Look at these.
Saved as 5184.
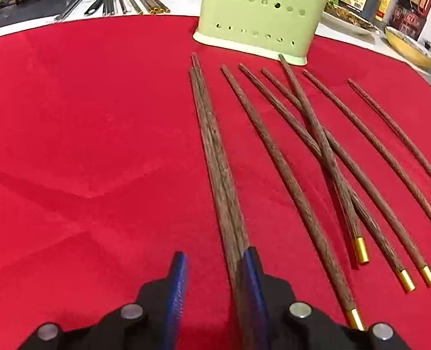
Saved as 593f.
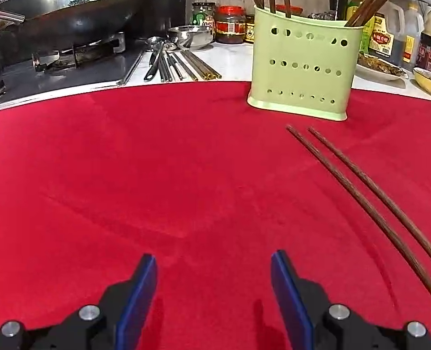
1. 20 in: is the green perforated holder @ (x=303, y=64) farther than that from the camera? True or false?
false
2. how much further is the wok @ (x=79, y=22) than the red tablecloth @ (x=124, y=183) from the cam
approx. 8.0 in
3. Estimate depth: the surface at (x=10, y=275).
approx. 6.0 in
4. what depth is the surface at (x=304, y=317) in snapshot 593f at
approx. 2.8 in
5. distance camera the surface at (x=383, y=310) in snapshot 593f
approx. 5.6 in
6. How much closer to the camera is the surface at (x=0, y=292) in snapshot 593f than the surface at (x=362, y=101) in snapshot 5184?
5.6 in
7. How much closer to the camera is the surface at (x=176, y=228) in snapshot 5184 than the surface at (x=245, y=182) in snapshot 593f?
3.8 in
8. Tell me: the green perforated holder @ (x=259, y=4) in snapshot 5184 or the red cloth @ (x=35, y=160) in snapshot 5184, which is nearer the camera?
the red cloth
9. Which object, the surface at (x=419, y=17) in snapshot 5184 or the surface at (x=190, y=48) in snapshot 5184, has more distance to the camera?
the surface at (x=419, y=17) in snapshot 5184
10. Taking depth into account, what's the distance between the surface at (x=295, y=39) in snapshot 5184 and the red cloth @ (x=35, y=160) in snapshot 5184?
approx. 11.4 in
